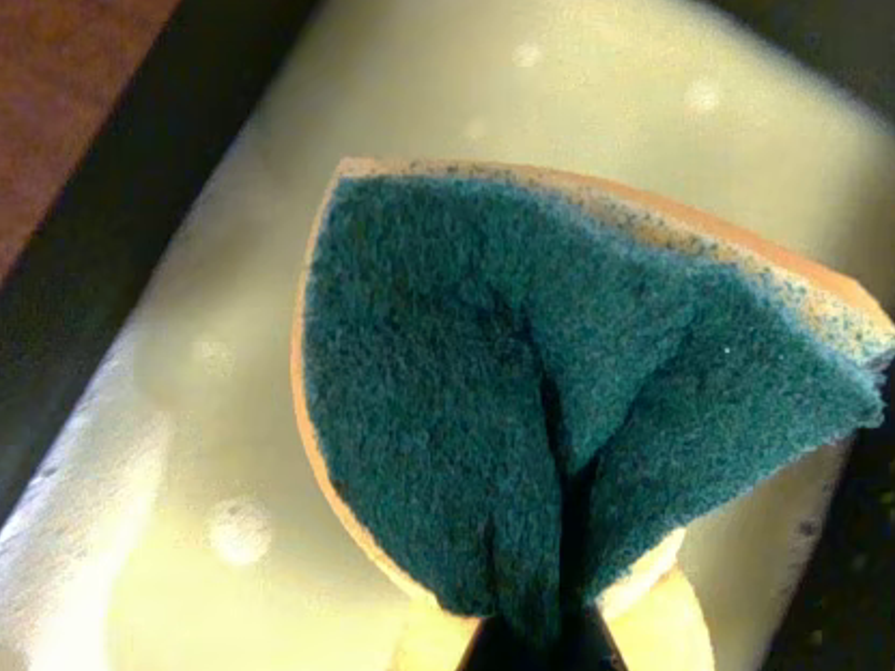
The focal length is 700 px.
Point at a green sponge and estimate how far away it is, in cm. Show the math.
Location: (569, 375)
Endpoints: (433, 175), (669, 529)
Span in pixels = sqrt((669 - 433)**2 + (529 - 175)**2) = 425 px
Actual span ~ 5.3 cm
Distance from the camera = focal length * actual span / span in pixels = 700 * 5.3 / 425 = 8.7 cm
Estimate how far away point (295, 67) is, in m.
0.170
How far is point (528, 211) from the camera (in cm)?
8.7
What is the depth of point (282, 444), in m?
0.162
